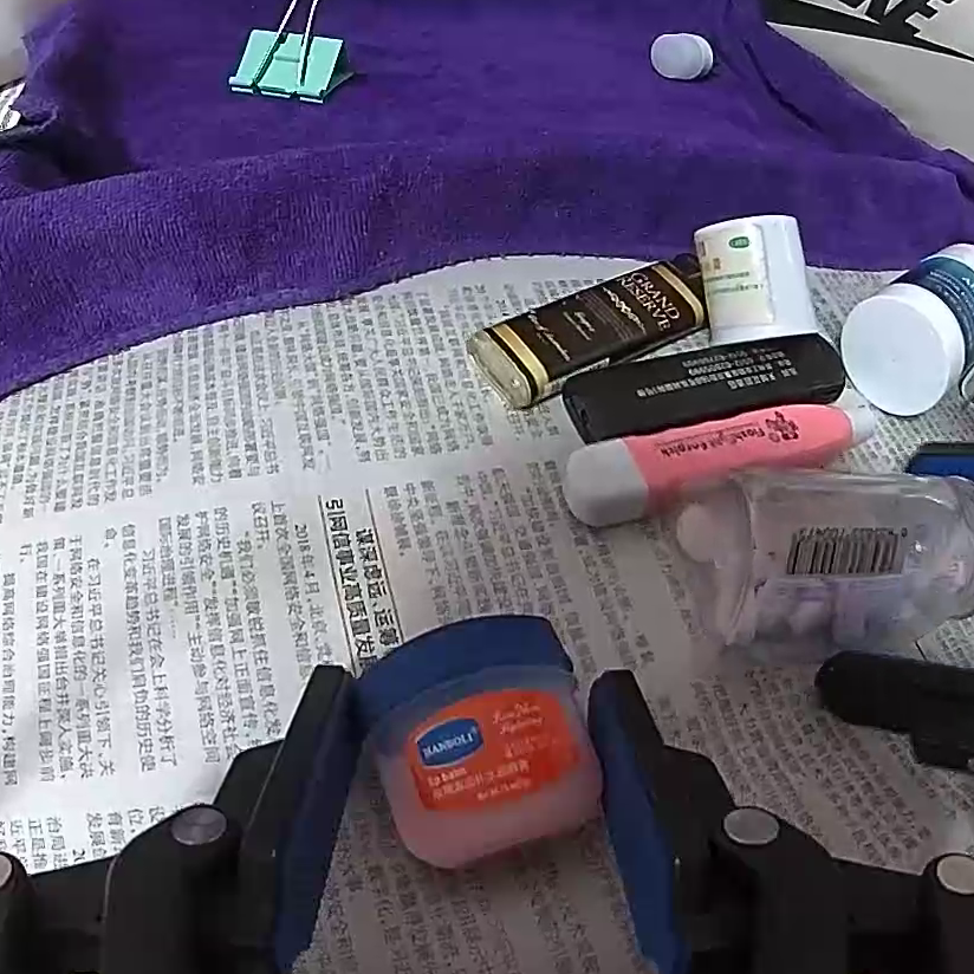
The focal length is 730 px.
Query: Does sliding the teal binder clip across to the purple towel at pixel (151,199) bring it closer to the camera or take it farther from the camera?
Result: closer
Query: Along the camera's depth axis, is the teal binder clip closer or farther than the small lip-balm jar?
Result: farther
Query: Is the small lip-balm jar too wide for gripper fingers that max out at 1 centimeter?
Result: Yes
Query: To reach the purple towel at pixel (151,199), does the small lip-balm jar need to go left or right, judging by the image?
Result: left
Query: Take the teal binder clip as the reference point: in the frame, is the small lip-balm jar up or down from it?
Result: down
